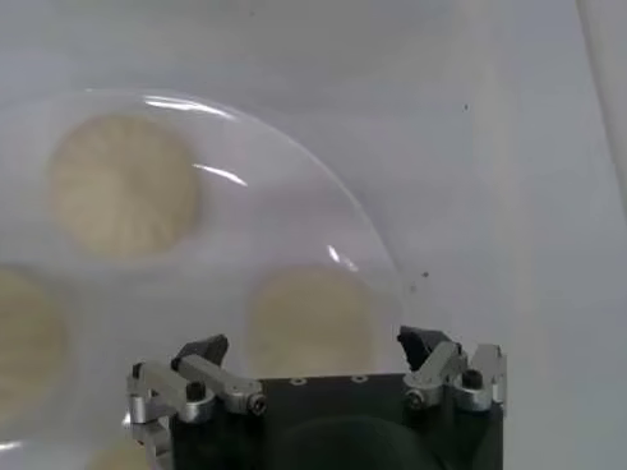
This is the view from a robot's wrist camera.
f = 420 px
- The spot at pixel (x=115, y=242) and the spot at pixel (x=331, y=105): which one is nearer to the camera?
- The spot at pixel (x=115, y=242).
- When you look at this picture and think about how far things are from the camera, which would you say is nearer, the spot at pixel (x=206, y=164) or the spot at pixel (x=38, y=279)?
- The spot at pixel (x=38, y=279).
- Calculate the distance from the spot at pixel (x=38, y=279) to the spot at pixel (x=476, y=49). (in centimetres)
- 38.4cm.
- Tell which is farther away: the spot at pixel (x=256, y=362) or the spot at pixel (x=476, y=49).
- The spot at pixel (x=476, y=49).
